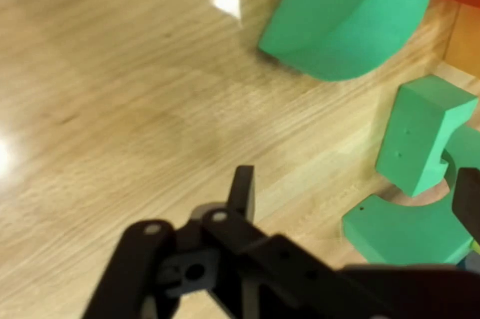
the small green notched block @ (417, 135) physical width ... 41 mm
point-to-point distance the small green notched block @ (417, 135)–the green arch block @ (407, 234) ... 81 mm
the small green notched block @ (417, 135) measured length ... 83 mm
d(the green half-round @ (353, 14), the yellow-orange triangle @ (477, 45)) ... 143 mm
